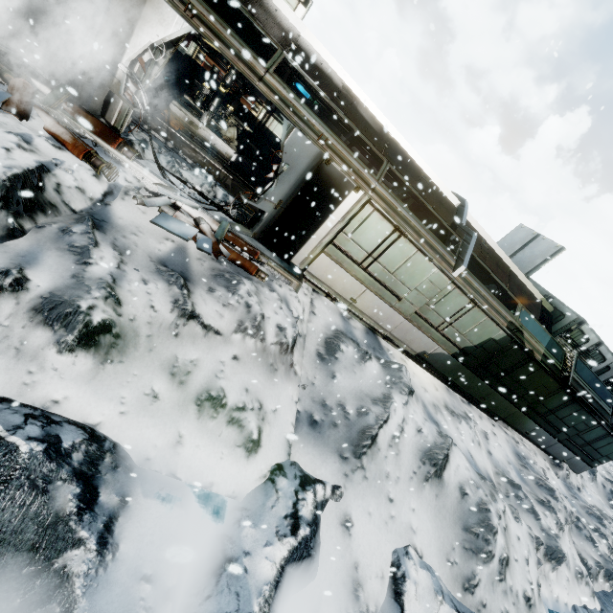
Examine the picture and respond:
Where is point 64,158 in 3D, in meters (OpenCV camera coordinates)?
(-4.21, -2.58, 5.34)

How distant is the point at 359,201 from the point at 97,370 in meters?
6.68

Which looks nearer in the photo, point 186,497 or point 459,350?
point 186,497

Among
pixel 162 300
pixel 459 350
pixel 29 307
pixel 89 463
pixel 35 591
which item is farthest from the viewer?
pixel 459 350

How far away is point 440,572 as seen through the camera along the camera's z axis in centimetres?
604

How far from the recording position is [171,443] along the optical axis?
4.27m

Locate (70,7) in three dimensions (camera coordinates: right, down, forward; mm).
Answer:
(-4517, -5726, 5863)

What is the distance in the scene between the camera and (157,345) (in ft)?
15.1

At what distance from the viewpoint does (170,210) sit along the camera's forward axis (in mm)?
6316

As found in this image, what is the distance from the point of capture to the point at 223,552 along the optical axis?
3.92m

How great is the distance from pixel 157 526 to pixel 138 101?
742 centimetres

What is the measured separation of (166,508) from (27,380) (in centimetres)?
227

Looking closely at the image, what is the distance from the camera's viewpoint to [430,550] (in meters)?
6.16

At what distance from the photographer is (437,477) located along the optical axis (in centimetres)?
715

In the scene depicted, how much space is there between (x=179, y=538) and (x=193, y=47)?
16257 millimetres

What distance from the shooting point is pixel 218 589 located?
356 centimetres

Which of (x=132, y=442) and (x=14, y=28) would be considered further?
(x=14, y=28)

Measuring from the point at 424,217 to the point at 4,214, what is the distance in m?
14.9

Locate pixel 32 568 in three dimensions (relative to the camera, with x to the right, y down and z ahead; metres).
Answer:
(-2.47, 2.36, 2.76)

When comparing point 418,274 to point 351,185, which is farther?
point 418,274

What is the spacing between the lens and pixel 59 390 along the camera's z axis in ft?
12.3

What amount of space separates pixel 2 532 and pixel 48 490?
385 mm

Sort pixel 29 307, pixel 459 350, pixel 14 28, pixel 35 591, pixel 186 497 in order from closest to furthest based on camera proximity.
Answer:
pixel 35 591 < pixel 29 307 < pixel 186 497 < pixel 14 28 < pixel 459 350
